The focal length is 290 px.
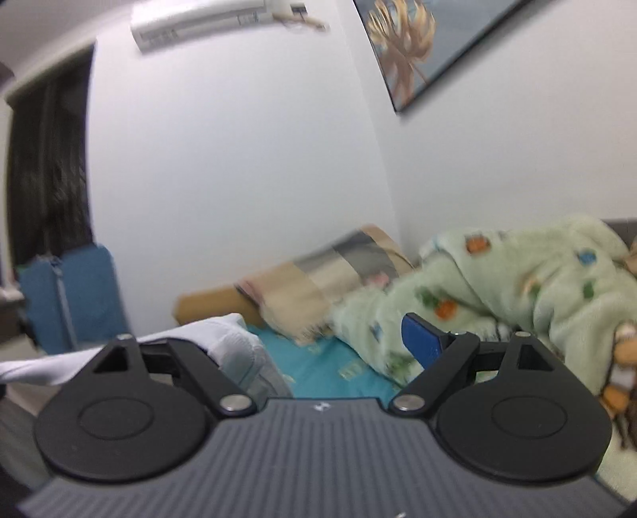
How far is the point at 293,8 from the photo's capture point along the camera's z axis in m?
1.393

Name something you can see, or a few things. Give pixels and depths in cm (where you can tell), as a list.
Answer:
- garment (223, 338)
- teal sheet (322, 362): 77.4 cm
- checked pillow (326, 275): 115.5 cm
- green fleece blanket (517, 283): 41.0 cm

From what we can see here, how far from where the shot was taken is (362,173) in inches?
56.85

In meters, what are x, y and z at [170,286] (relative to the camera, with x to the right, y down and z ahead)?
(-0.735, 0.196, 1.275)

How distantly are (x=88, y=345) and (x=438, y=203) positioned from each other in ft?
5.752

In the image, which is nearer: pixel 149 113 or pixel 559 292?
pixel 559 292

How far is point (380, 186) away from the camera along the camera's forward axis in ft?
4.786

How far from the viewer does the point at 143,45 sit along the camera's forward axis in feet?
3.913

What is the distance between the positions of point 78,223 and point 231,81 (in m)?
1.185

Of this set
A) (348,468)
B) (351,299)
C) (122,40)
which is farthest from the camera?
(122,40)

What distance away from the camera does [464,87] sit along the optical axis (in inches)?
29.53

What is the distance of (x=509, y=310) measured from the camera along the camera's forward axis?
1.349 feet

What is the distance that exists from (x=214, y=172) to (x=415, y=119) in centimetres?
93.4

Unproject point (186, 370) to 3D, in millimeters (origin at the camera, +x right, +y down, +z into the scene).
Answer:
(-37, 34, 69)

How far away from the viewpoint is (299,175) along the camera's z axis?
138.9 centimetres

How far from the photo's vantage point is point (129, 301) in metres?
1.240

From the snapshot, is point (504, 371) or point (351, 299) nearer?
point (504, 371)

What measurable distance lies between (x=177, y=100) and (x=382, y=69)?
1.042 metres
